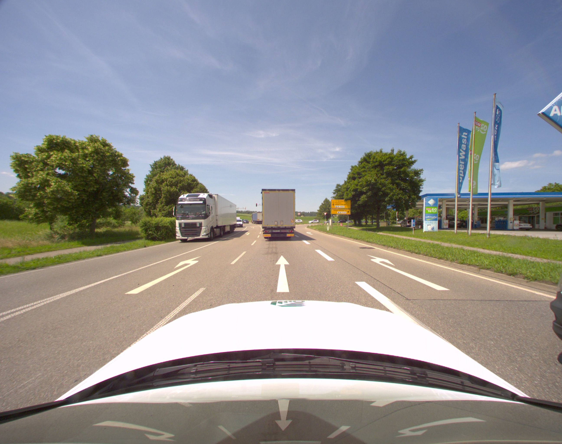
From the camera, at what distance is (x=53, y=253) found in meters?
11.8

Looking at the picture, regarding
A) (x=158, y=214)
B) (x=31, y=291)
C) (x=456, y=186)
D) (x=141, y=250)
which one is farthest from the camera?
(x=158, y=214)

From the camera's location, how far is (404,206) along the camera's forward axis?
28.8 meters

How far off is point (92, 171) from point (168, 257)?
45.6 ft

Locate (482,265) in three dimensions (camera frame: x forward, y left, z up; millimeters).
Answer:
(5952, -5600, -1252)

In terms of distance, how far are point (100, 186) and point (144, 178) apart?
2766 centimetres

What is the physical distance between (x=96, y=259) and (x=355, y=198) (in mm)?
26724

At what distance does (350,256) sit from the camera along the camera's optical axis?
9.07m

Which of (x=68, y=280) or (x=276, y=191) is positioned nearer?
(x=68, y=280)

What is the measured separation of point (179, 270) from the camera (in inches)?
262

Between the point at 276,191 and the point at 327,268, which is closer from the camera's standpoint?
the point at 327,268

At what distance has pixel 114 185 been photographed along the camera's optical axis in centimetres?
1987

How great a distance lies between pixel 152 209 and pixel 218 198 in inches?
794

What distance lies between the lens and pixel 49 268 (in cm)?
738

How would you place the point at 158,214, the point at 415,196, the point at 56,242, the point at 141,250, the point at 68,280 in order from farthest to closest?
the point at 158,214 → the point at 415,196 → the point at 56,242 → the point at 141,250 → the point at 68,280

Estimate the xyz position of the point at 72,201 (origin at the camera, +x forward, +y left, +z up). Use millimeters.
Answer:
(14961, 15100, 1374)

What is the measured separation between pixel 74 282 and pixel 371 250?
11156mm

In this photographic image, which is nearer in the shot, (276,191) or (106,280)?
(106,280)

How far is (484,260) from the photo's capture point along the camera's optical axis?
635 cm

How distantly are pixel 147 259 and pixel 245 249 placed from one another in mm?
4537

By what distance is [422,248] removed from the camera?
29.6ft

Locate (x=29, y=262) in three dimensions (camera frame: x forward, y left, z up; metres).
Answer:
(8.49, 10.31, -1.68)

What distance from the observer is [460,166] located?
61.3ft
